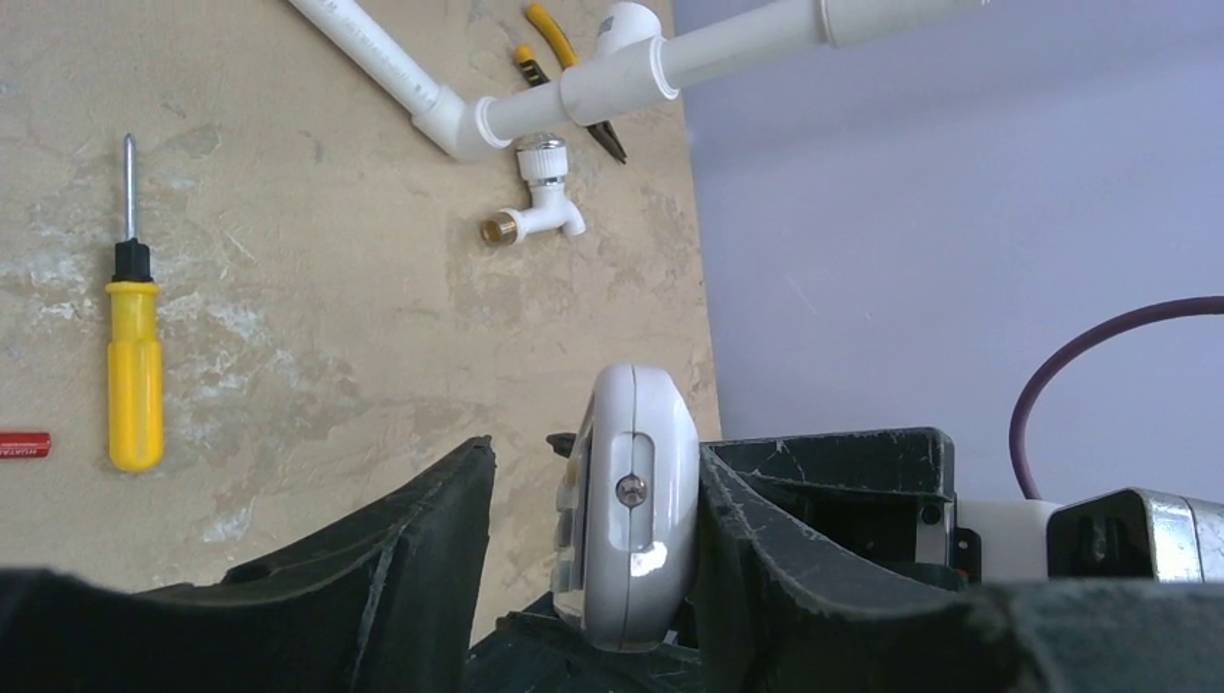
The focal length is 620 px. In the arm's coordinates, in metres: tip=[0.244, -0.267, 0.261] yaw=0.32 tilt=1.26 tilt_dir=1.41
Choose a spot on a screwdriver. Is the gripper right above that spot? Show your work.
Screwdriver: at (133, 352)
Going straight down, the gripper lands at: (170, 450)
Gap right in the picture ≈ -0.025 m
Gap up in the picture ≈ 0.041 m
Picture right, in the arm's axes = (cos(yaw), sin(yaw)) = (cos(0.32), sin(0.32)) = (0.949, 0.315)
Picture up, in the arm's axes = (-sin(yaw), cos(yaw)) = (-0.315, 0.949)
Move = gap right × picture right + gap up × picture up = -0.025 × (0.949, 0.315) + 0.041 × (-0.315, 0.949) = (-0.037, 0.031) m
Target = tip + move = (0.244, -0.267) + (-0.037, 0.031) = (0.207, -0.236) m
Distance to move = √((-0.037)² + 0.031²) = 0.048 m
Lined up (within 0.02 m)? 0.048 ≥ 0.02, so no
